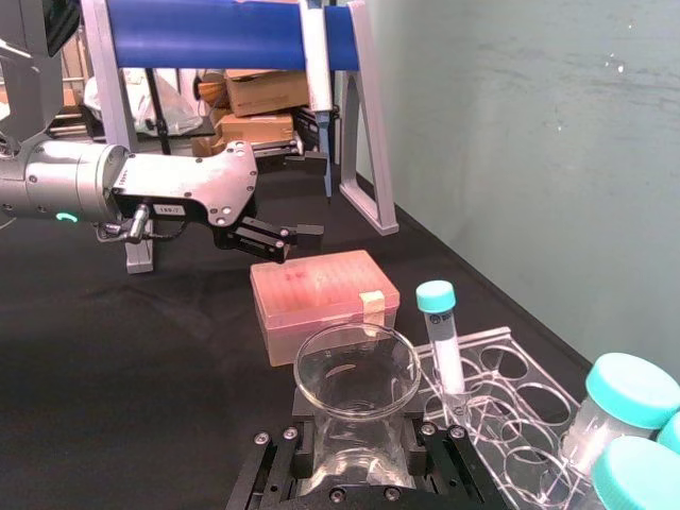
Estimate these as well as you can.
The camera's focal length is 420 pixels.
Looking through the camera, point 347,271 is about 387 millimetres away.
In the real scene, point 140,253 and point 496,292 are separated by 393 millimetres, point to point.
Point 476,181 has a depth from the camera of 1027 millimetres.
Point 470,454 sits 126 millimetres from the camera.
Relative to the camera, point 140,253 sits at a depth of 457 millimetres.
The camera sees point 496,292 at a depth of 459 millimetres.
